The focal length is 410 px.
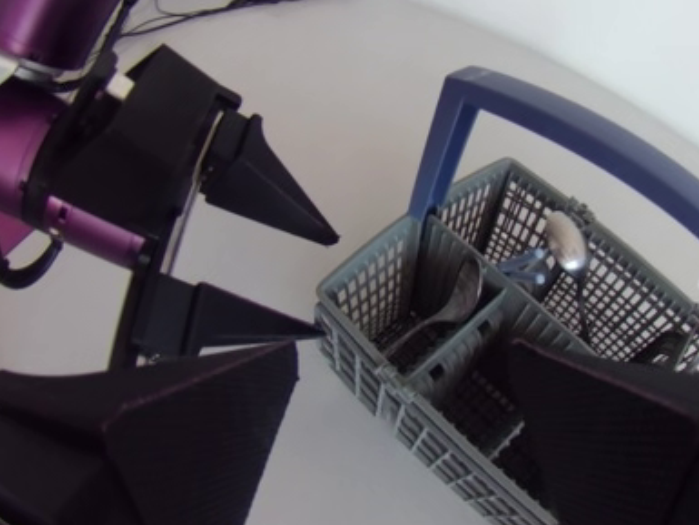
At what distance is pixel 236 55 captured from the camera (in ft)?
1.857

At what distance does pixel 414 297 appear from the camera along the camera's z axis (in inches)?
10.76

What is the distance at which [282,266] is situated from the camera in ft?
1.125

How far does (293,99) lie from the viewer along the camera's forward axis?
18.98 inches

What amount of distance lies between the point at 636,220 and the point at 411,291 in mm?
281

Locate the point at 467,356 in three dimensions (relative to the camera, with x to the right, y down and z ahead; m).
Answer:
(0.061, 0.051, 0.209)

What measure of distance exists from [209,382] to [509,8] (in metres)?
0.709

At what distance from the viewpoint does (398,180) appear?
394 mm

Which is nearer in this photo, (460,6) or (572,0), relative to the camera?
(572,0)

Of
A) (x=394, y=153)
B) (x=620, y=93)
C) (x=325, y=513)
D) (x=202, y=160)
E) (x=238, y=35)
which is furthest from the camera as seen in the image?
(x=238, y=35)

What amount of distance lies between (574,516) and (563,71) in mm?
646

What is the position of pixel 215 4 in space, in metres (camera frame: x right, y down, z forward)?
(-0.308, -0.540, 0.727)

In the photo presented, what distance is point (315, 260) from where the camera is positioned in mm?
344

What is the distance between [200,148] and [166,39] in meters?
0.645

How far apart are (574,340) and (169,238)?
0.192 m

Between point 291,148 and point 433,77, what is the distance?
0.743 ft

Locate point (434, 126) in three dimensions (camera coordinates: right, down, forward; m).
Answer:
(0.034, -0.055, 0.158)

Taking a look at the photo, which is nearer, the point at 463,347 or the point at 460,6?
the point at 463,347

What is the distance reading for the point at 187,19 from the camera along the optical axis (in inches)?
27.03

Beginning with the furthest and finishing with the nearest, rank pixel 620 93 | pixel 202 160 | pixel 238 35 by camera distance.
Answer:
pixel 238 35, pixel 620 93, pixel 202 160

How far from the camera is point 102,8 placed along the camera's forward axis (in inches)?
4.97

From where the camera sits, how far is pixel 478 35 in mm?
593

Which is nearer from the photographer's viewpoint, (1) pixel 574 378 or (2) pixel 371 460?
(1) pixel 574 378
